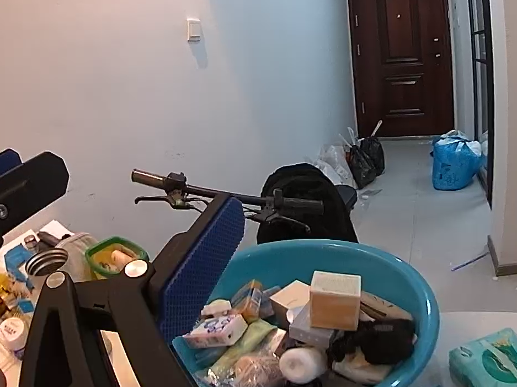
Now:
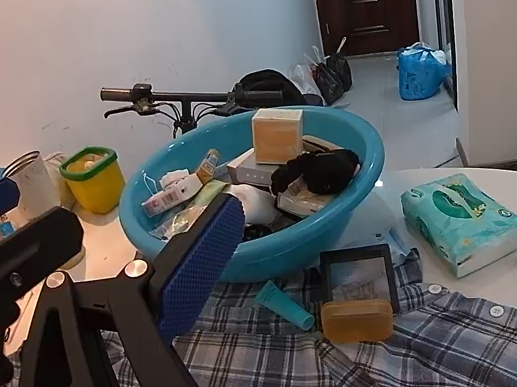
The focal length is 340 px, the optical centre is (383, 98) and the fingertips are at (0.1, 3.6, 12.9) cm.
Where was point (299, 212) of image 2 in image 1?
[354, 377]
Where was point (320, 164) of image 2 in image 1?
[380, 340]
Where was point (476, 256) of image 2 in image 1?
out of view
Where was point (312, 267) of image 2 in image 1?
out of view
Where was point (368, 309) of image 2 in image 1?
out of view
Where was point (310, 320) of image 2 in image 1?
out of view
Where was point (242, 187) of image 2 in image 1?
[297, 352]
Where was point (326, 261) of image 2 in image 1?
out of view
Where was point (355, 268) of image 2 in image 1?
out of view
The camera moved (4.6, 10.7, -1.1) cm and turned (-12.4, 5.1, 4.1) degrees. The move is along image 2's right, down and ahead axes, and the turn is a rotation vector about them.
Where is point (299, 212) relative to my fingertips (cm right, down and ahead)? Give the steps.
Same point in image 1: (354, 377)
Lens distortion: too large to triangulate
Estimated depth ≈ 31.0 cm
Right of the camera ≈ -8.2 cm
Down from the camera ≈ 11.1 cm
From the fingertips = (right, down, depth) − fingertips = (-8.2, 11.1, 31.0) − (0.1, 3.6, 12.9) = (-8.3, 7.5, 18.1) cm
If I closed now, would that point be between the fingertips? no
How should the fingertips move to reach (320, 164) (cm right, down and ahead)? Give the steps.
Same point in image 1: (380, 340)
Lens distortion: too large to triangulate
Estimated depth ≈ 31.7 cm
Right of the camera ≈ -6.0 cm
Down from the camera ≈ 6.3 cm
From the fingertips = (right, down, depth) − fingertips = (-6.0, 6.3, 31.7) − (0.1, 3.6, 12.9) = (-6.1, 2.7, 18.8) cm
If I closed now, would that point be between the fingertips? no
